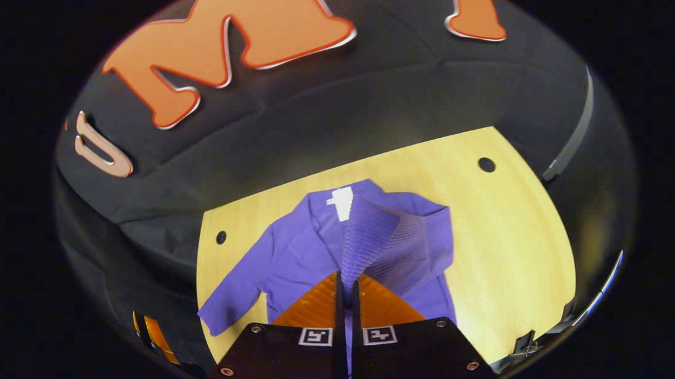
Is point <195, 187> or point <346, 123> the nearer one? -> point <346, 123>
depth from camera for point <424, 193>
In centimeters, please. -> 44.5
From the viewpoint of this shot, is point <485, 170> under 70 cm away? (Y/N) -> Y
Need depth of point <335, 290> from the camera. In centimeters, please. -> 11.0
